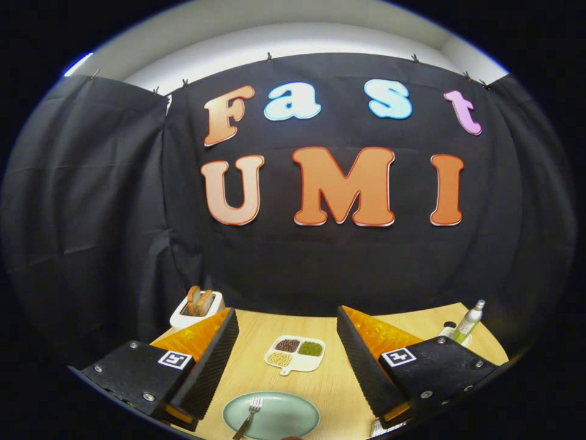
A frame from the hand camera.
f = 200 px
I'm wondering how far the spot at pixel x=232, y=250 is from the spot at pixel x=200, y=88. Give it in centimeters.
Around 92.1 centimeters, point to point.
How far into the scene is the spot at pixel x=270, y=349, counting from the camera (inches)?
Depth: 19.5 inches.
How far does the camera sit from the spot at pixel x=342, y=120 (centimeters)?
The depth is 60.1 centimeters.
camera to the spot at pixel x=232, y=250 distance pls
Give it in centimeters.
83.1 centimeters.
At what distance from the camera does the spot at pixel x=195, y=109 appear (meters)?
Looks like 0.714 meters.
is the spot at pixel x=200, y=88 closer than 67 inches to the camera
Yep
